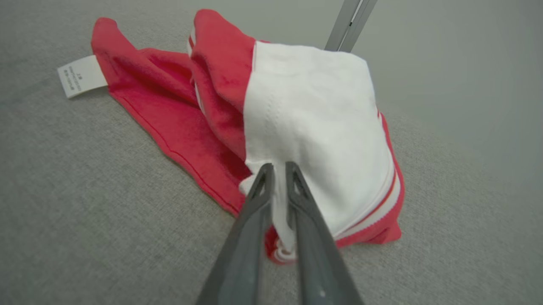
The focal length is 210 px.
<question>Find the real distance, not the image one, between the white care tag at column 79, row 73 and the garment at column 202, row 96. Reply in plain English.</question>
<answer>Looks like 11.9 centimetres.</answer>
<question>For a 5.3 centimetres opening, is the white care tag narrow enough? Reply YES or NO.</question>
<answer>YES</answer>
<question>If you measured from the camera, would the garment at column 202, row 96 or the white care tag be closer? Reply in plain English.</question>
<answer>The nearer one is the garment.</answer>
